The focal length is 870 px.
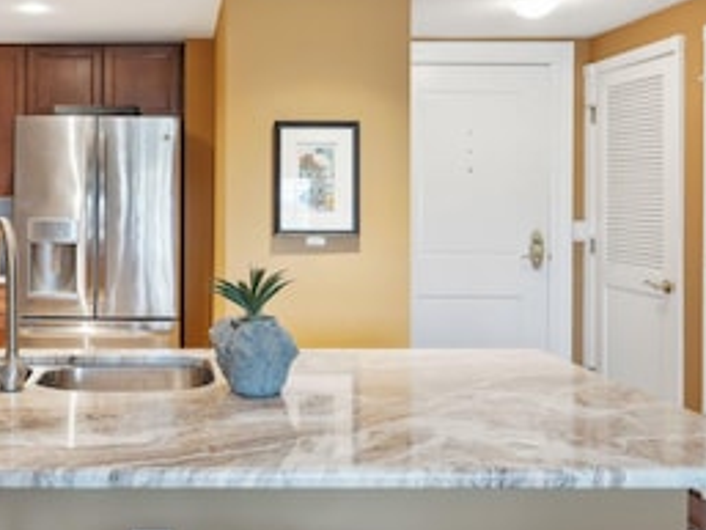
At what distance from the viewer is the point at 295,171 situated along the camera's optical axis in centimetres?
353

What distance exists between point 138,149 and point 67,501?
2941mm

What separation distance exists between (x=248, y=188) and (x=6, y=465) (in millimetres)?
2349

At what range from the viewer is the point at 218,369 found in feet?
6.73

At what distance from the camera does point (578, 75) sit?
17.0ft

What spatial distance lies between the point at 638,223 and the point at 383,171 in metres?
1.72

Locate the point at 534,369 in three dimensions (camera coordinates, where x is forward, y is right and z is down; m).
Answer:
(2.29, 0.42, 0.25)

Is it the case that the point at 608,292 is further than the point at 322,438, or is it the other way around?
the point at 608,292

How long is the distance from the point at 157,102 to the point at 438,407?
3.43 metres

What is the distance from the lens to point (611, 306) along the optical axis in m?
5.04

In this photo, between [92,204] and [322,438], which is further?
[92,204]

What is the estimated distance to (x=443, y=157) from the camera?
198 inches

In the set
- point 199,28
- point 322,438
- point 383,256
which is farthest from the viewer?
point 199,28

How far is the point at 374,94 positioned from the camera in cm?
360

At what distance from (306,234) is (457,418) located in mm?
1931

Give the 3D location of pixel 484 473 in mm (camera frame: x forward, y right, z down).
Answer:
(1416, 187, 314)

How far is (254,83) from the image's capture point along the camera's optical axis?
3492 mm

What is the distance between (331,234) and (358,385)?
1634 millimetres

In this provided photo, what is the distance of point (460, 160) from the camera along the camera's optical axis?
5.06 meters

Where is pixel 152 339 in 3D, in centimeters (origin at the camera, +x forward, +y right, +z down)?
(442, -104, 39)

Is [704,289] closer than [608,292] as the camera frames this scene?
Yes

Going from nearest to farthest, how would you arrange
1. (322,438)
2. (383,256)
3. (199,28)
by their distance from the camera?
(322,438) → (383,256) → (199,28)

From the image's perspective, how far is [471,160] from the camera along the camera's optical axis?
16.7ft
